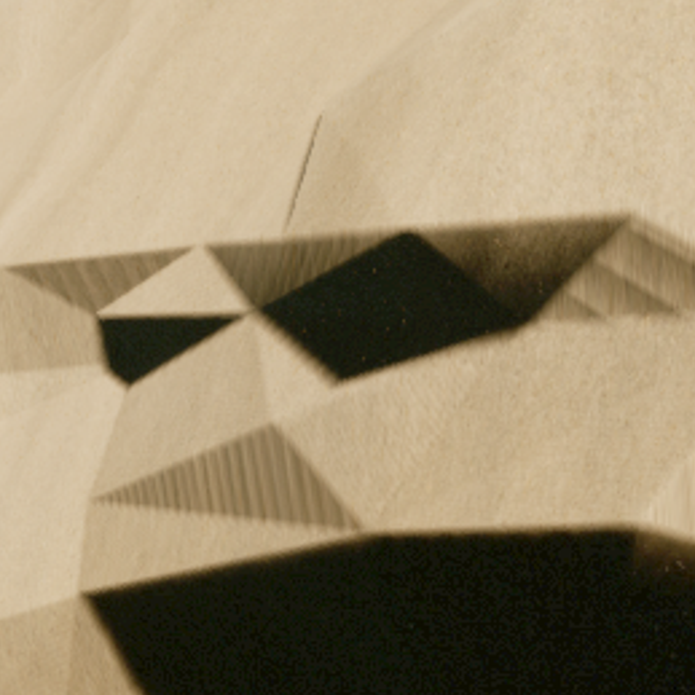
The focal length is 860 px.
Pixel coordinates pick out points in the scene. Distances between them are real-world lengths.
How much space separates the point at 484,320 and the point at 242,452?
0.86 meters

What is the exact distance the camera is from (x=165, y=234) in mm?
3504

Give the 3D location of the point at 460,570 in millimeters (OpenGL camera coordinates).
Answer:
(274, -576, -2225)

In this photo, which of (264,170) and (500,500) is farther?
(264,170)

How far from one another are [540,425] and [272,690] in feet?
4.97

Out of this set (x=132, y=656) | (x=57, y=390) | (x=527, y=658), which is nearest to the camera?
(x=527, y=658)

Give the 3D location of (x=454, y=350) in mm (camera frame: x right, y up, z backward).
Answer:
(255, -24, -2350)

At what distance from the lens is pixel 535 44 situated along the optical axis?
2.41 m

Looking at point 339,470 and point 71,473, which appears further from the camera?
point 71,473

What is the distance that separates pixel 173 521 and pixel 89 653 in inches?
32.9

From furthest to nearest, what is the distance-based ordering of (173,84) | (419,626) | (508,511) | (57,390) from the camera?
(173,84) → (57,390) → (419,626) → (508,511)

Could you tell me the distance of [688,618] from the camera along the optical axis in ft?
6.35

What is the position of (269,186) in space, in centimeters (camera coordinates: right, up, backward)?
(-31, 57, -328)

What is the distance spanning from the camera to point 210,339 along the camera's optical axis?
317cm

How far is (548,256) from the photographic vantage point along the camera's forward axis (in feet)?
7.19

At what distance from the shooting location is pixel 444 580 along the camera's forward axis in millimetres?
2282

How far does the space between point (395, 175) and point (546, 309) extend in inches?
22.2

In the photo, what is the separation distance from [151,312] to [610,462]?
79.8 inches

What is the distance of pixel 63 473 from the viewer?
355cm

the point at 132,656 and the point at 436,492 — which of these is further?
the point at 132,656

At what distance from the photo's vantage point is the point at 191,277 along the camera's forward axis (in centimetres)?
333

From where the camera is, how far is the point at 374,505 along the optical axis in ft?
7.78

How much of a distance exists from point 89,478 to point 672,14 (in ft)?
8.19
